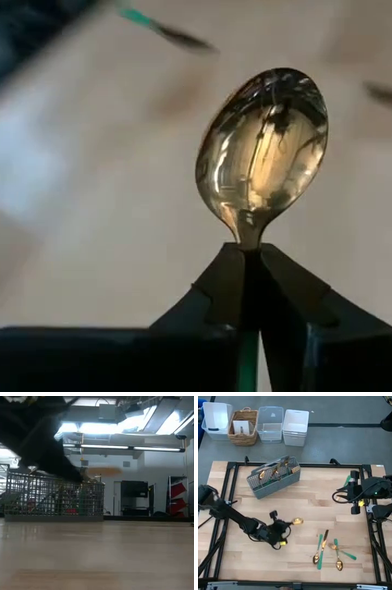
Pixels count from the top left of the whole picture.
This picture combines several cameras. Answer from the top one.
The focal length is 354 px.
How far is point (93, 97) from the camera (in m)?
0.39
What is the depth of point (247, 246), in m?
0.10
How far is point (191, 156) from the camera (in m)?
0.29
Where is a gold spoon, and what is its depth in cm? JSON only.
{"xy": [263, 153], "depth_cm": 10.6}
